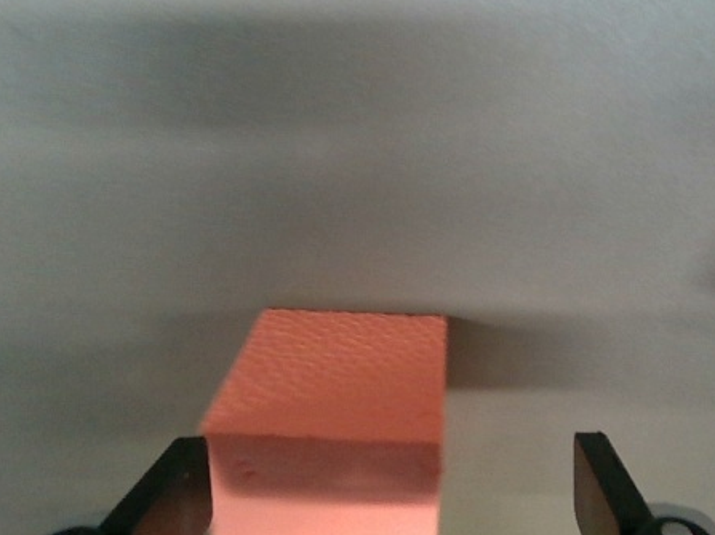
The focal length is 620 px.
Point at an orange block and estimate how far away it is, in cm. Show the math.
Location: (325, 417)
Opposite edges: (210, 453), (439, 461)
Size in pixels = sqrt((439 - 210)**2 + (461 - 453)**2) = 229 px
True size ~ 5.5 cm
Depth = focal length * true size / size in pixels = 620 * 5.5 / 229 = 14.9 cm
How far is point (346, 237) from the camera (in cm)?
19.0
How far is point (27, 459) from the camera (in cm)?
22.7
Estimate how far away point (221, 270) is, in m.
0.196
